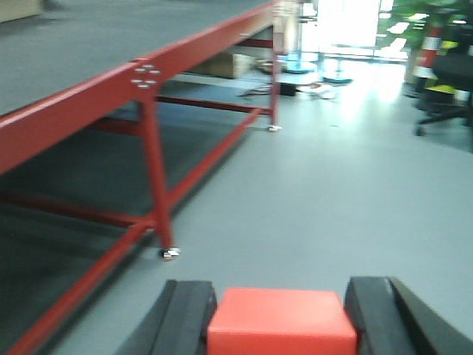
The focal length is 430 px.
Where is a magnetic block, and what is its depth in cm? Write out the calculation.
Pixel: (282, 345)
Opposite edges: (208, 350), (355, 350)
Apparent size = 355 - 208 = 147 px
True size ≈ 3.2 cm
Distance = focal length · true size / apparent size = 430 · 3.2 / 147 = 9.4 cm
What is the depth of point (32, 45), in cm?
141.4
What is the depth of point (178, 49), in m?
1.450
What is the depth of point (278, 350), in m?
0.091
